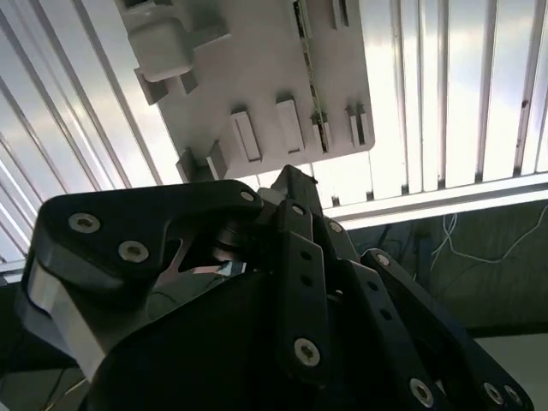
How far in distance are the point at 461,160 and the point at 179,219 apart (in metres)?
0.36

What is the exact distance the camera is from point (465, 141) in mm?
354

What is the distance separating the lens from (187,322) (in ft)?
0.23

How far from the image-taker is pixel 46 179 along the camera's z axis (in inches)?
16.02

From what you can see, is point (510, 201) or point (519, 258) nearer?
point (510, 201)

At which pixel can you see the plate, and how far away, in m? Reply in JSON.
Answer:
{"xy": [257, 60], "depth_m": 0.317}

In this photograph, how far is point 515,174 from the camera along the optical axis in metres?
0.37

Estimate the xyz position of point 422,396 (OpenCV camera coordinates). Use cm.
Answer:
(2.9, 3.8, 6.6)

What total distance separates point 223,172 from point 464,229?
131.8 cm

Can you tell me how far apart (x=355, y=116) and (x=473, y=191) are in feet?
0.58

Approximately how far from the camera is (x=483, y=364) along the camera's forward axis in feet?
0.29

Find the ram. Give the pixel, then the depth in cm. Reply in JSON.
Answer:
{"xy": [310, 68], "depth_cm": 31.5}

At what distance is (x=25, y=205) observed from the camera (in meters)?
0.43

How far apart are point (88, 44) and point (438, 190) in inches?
15.67

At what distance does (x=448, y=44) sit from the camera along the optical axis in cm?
30.6

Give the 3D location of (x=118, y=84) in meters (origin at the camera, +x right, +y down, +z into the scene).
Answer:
(-0.157, -0.121, 0.344)

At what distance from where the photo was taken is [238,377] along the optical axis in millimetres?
63

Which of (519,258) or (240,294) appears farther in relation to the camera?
(519,258)

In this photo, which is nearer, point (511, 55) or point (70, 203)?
point (70, 203)
